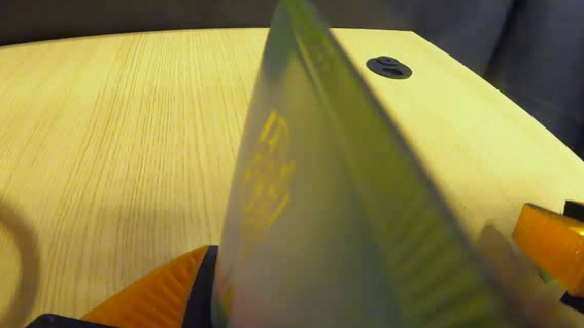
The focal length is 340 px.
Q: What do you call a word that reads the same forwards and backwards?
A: A palindrome
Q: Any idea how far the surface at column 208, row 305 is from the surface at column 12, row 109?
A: 276 mm
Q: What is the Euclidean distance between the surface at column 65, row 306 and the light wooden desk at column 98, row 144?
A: 139 mm
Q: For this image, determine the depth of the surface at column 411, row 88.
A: 327 mm
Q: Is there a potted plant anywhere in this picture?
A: No
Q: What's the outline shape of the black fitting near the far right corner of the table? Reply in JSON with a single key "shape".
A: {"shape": "round"}
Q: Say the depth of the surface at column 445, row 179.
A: 236 mm
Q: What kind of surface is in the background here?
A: A light wood-grain tabletop
